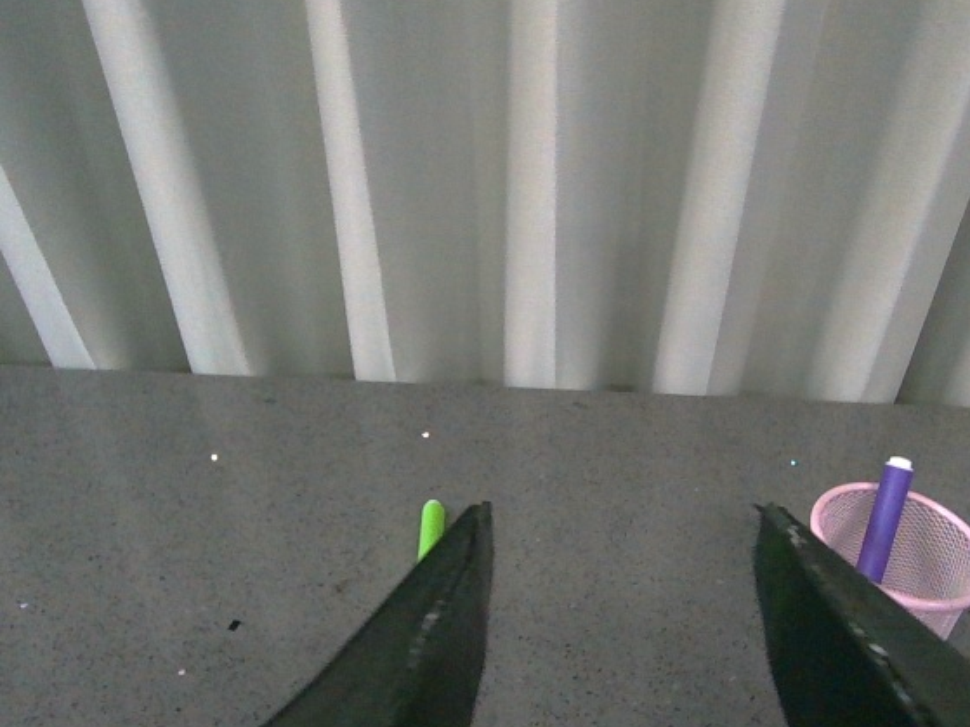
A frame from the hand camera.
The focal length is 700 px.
Fingertips: closer than 9.6in to the cup at (918, 559)?
A) No B) Yes
A
